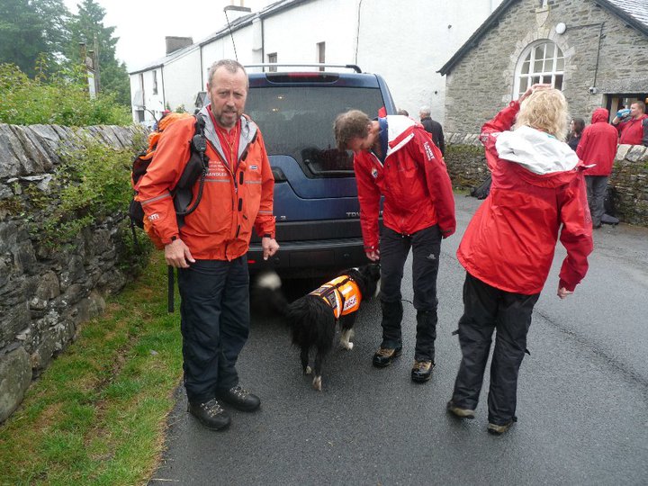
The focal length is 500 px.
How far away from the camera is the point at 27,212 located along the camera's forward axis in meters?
3.50

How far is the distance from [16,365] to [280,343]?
2.03m

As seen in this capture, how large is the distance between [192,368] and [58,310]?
142 centimetres

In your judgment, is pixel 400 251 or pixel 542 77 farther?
pixel 542 77

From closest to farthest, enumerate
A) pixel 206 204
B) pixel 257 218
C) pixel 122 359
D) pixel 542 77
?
1. pixel 206 204
2. pixel 257 218
3. pixel 122 359
4. pixel 542 77

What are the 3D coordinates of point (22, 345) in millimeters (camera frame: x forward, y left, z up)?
(3385, 2033, -690)

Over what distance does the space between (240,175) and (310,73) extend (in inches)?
78.2

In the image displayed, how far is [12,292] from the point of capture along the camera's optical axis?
10.6ft

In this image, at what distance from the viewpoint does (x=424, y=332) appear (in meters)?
3.86

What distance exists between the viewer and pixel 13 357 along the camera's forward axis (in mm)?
3219

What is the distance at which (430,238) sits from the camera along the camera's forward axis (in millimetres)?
3686

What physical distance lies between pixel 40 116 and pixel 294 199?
2.37 m

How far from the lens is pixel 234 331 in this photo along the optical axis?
3.35 metres

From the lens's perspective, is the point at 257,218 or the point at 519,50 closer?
the point at 257,218

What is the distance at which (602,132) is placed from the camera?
9508 mm

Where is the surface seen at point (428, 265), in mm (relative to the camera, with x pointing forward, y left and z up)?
(3711, -776, -170)

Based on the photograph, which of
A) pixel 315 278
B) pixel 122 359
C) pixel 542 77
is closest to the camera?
pixel 122 359

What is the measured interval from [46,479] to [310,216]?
2796mm

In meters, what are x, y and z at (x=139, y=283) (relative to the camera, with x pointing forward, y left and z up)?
(5.55, 2.04, -0.45)

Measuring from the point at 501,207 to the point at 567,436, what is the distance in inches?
58.9

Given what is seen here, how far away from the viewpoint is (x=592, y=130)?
9633 mm

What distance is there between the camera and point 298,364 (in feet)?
13.4
